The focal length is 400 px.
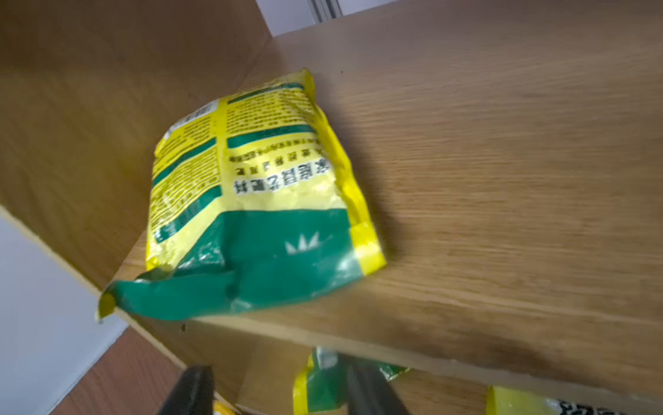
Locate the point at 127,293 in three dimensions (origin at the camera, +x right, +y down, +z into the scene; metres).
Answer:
(-0.084, 0.033, 0.155)

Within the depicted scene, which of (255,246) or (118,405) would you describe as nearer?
(255,246)

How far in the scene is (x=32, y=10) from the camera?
0.168m

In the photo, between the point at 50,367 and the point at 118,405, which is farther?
the point at 50,367

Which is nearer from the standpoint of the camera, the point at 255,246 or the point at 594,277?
the point at 594,277

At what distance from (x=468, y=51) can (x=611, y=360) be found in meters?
0.171

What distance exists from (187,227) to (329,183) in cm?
7.3

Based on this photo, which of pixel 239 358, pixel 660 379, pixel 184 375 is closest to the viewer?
pixel 184 375

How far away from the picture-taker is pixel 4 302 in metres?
0.393

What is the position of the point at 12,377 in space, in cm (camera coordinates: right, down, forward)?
(-37.0, 18.6, 41.9)

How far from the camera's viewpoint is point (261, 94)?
230 mm

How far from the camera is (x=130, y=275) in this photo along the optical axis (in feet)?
0.697

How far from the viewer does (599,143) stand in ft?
0.579

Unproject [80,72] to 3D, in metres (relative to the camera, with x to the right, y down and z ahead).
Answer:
(-0.141, -0.071, 0.195)

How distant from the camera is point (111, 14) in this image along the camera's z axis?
21.1 cm

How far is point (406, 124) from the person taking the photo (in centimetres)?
22.1

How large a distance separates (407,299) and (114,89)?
19.5cm

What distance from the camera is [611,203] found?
6.26 inches

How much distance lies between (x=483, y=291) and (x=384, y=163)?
7.6 centimetres

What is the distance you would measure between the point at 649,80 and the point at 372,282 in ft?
0.462

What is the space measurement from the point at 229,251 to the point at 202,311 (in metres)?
0.027

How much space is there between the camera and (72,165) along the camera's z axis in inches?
7.62

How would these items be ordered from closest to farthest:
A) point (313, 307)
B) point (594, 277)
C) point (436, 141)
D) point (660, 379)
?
1. point (660, 379)
2. point (594, 277)
3. point (313, 307)
4. point (436, 141)
